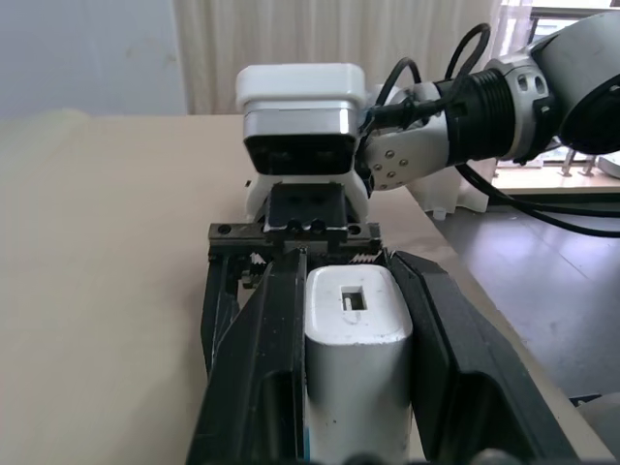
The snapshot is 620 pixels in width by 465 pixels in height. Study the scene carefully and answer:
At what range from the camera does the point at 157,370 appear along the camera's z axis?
17.5cm

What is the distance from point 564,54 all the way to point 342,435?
0.259 meters

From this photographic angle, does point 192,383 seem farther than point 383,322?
Yes

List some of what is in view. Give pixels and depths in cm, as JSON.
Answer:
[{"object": "white charger", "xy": [354, 367], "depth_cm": 7.2}]

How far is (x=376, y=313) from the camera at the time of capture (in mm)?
78

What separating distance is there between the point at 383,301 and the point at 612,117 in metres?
0.234

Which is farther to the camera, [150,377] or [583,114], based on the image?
[583,114]

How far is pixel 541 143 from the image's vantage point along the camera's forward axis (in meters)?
0.248

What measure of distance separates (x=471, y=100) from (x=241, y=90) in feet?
0.543

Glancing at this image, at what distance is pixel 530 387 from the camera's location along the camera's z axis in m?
0.060

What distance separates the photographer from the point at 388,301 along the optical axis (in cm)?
8.1

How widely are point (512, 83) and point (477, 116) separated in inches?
1.08

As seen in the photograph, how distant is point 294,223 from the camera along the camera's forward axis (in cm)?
17.2

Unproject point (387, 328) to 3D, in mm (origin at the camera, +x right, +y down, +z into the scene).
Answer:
(15, 18, 74)

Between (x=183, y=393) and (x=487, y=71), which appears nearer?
(x=183, y=393)

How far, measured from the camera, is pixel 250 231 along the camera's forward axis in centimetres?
18.1

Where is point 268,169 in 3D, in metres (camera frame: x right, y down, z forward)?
(-0.018, -0.029, 0.166)

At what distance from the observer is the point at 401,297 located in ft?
0.271
